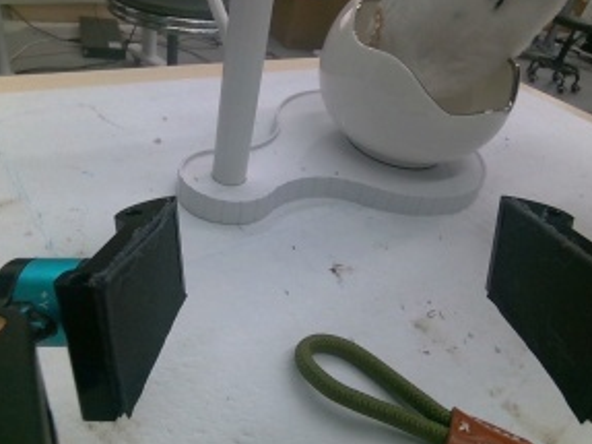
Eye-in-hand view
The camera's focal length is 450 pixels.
So how far away from us is the spot at (x=543, y=168) in this picture? -> 41.6 centimeters
Tell me how far into the scene the spot at (x=130, y=246) sits, measured from the camera. -> 8.1 centimeters
depth from camera for the spot at (x=413, y=259) -> 26.0 centimeters
How much more remote from the camera is the spot at (x=527, y=354) than the spot at (x=42, y=296)? -> 14.2 centimeters
